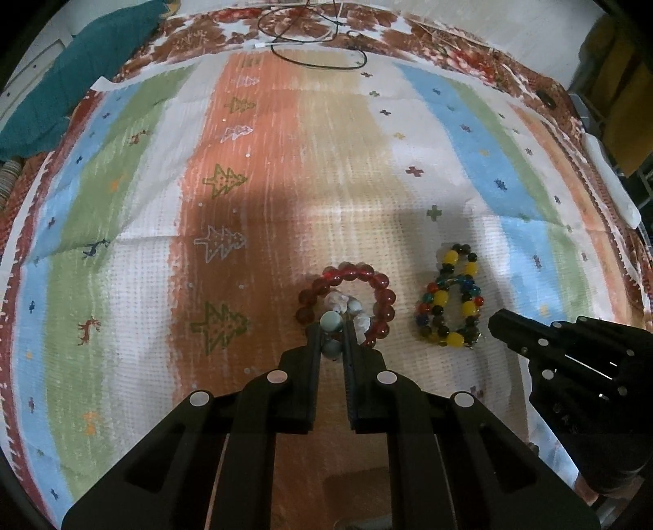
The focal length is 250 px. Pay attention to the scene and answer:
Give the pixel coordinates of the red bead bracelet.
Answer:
[386, 297]

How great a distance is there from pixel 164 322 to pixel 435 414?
0.178 metres

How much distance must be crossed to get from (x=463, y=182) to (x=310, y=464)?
1.021 feet

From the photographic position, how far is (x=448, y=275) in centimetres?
20.1

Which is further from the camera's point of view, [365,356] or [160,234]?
[160,234]

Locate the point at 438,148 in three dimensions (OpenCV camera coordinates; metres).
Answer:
(0.134, -0.151, 0.268)

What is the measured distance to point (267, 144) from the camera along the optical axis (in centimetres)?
22.9

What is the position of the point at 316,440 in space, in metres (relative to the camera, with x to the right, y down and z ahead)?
(-0.010, 0.116, 0.141)

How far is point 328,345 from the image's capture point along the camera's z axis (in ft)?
0.394

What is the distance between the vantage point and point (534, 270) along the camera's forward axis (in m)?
0.220

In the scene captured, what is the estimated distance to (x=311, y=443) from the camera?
5.47 inches

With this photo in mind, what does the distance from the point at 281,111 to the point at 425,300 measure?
10.29 inches

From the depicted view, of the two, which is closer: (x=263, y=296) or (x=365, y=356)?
(x=365, y=356)

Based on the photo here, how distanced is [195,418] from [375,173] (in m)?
0.240

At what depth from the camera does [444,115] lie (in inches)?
12.14

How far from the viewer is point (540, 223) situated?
252 mm

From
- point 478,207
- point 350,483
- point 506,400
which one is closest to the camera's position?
point 350,483

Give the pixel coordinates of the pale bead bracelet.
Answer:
[332,322]

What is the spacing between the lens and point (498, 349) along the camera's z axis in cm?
18.2
